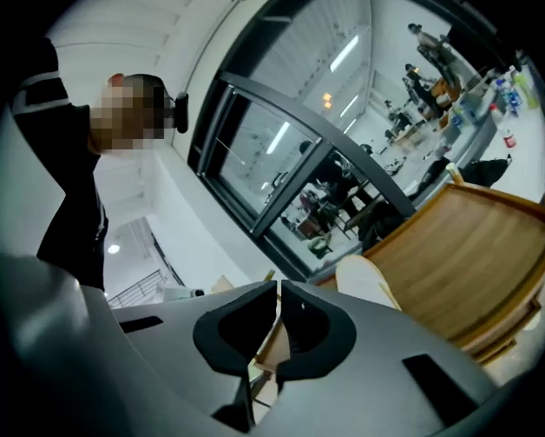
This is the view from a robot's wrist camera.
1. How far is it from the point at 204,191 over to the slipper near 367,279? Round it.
about 50 inches
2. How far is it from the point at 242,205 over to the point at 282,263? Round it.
about 24 inches
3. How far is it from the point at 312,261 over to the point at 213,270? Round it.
about 38 inches
